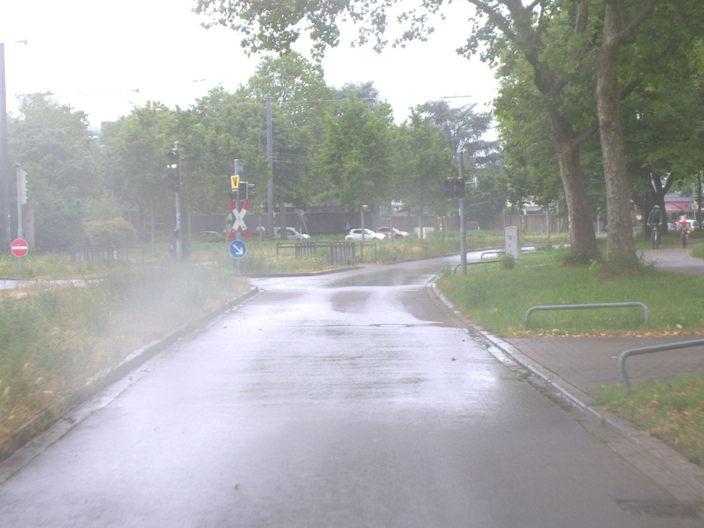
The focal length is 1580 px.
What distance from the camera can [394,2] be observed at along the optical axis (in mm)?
39809

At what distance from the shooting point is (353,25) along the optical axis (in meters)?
37.5

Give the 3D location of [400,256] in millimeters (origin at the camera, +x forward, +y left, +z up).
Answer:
(66740, -2040, 327)

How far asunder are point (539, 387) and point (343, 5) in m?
23.4

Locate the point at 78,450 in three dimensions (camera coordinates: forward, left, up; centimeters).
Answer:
(1077, 186, -126)

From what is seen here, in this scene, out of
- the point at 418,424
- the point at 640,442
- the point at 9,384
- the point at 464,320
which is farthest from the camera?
the point at 464,320

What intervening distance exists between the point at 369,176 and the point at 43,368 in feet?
188

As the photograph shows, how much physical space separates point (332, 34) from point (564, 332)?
17224 mm

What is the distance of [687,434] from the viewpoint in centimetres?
1103

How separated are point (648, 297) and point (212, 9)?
15116mm

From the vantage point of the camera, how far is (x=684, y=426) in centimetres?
1152

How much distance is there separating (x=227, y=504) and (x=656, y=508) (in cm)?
242

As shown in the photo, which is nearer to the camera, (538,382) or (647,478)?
(647,478)

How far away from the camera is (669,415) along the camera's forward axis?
40.2 feet

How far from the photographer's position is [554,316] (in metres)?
23.0

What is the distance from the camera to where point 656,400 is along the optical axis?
1303cm

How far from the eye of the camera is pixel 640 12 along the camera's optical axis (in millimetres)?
35698

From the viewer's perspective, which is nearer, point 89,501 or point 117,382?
point 89,501

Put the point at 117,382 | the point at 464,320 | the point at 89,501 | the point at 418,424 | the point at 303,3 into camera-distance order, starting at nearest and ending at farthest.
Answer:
the point at 89,501
the point at 418,424
the point at 117,382
the point at 464,320
the point at 303,3

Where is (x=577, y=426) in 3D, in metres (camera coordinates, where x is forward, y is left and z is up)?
(12.40, -1.77, -1.26)

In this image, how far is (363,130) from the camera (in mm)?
70003

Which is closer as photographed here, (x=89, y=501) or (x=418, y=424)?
(x=89, y=501)

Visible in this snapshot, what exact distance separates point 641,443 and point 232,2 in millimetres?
26160
